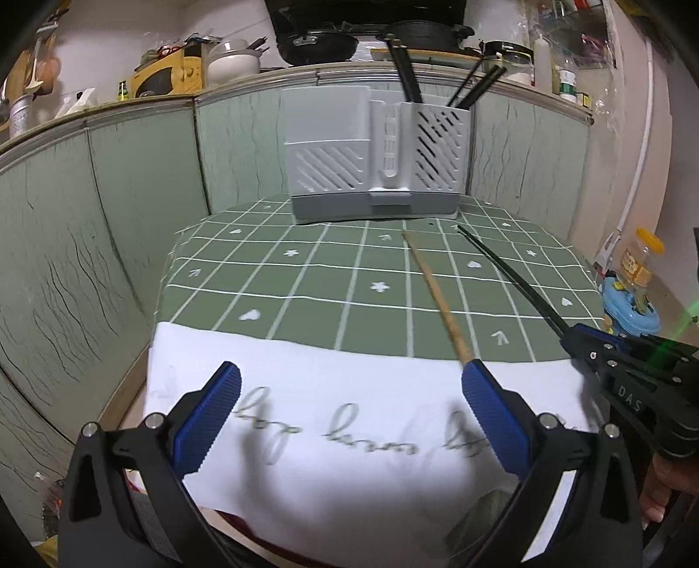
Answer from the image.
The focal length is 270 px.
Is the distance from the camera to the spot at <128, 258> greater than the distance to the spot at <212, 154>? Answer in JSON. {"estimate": false}
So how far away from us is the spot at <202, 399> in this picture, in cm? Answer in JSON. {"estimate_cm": 7.8}
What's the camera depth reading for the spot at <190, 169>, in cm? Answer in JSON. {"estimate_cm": 74.3}
